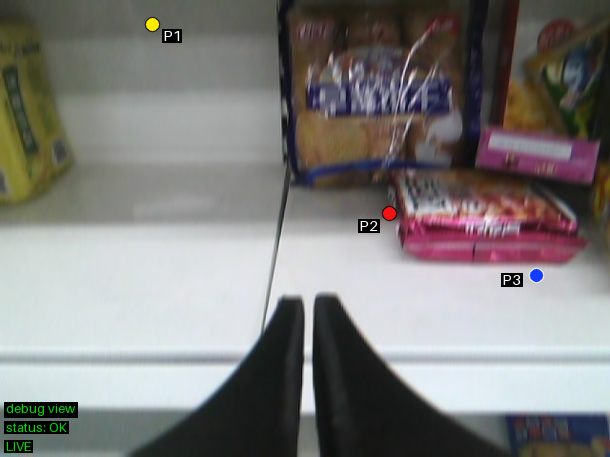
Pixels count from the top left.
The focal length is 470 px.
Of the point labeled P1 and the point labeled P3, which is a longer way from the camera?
the point labeled P1
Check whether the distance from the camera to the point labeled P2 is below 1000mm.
yes
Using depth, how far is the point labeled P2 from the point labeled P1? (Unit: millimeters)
approximately 333mm
